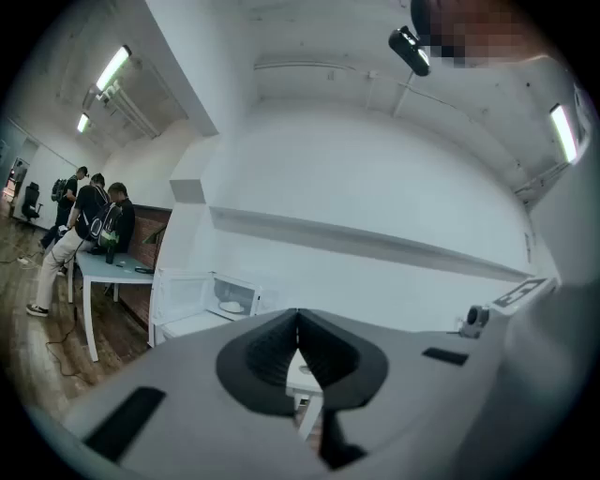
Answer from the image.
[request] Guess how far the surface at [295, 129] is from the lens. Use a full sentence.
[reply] The surface at [295, 129] appears at a camera distance of 116.3 cm.
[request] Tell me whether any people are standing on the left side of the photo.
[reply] Yes, there are.
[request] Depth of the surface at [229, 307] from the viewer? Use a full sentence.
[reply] The photo places the surface at [229, 307] at a depth of 76.5 cm.
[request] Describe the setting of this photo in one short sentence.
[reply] It is an indoor room with white walls, ceiling lights and a wood-look floor.
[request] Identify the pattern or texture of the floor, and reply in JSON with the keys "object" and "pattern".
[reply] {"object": "floor", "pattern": "wood-grain planks"}
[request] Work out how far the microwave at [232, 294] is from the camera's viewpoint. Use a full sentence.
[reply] The distance between the lens and the microwave at [232, 294] is 96.8 cm.
